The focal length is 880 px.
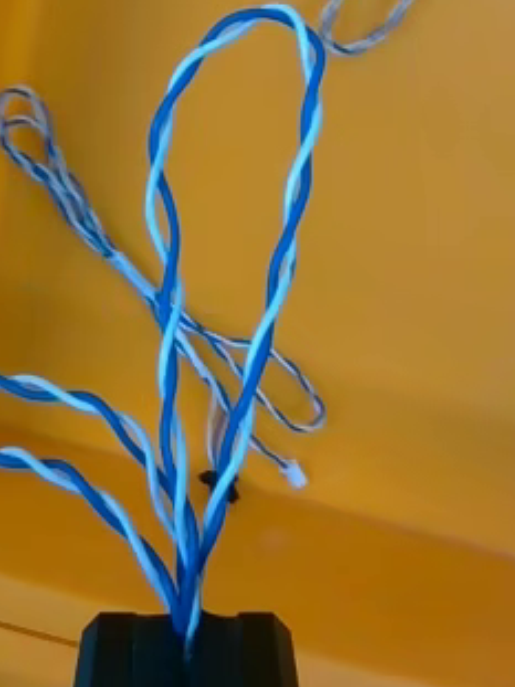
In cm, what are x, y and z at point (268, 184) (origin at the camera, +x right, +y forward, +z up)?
(0.3, 26.0, 4.8)

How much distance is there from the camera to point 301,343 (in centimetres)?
28.1

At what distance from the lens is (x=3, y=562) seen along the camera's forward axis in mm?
246

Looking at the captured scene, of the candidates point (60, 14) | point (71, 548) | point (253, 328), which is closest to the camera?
point (60, 14)

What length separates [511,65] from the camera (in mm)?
245

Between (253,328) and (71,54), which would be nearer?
(71,54)

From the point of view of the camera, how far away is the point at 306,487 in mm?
303

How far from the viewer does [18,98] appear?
0.238 metres

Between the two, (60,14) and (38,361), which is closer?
(60,14)

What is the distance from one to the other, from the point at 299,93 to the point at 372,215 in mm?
43

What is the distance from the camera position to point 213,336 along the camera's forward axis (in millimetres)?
278

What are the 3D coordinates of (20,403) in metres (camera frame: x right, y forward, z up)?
(-0.079, 0.293, -0.020)

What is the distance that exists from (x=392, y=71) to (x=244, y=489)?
145 millimetres

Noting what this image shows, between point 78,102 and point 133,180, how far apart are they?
1.12 inches

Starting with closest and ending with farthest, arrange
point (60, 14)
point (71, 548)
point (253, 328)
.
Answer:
point (60, 14), point (71, 548), point (253, 328)

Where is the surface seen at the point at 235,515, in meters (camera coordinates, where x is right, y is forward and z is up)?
(-0.008, 0.294, -0.055)

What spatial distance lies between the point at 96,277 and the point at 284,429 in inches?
3.11

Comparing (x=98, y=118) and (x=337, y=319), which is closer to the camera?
(x=98, y=118)

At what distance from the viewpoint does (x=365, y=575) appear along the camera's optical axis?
0.940 ft

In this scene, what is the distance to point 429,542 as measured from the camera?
309 millimetres

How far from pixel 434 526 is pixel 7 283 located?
163 mm

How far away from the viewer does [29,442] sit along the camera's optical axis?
295 mm

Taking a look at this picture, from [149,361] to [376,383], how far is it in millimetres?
73
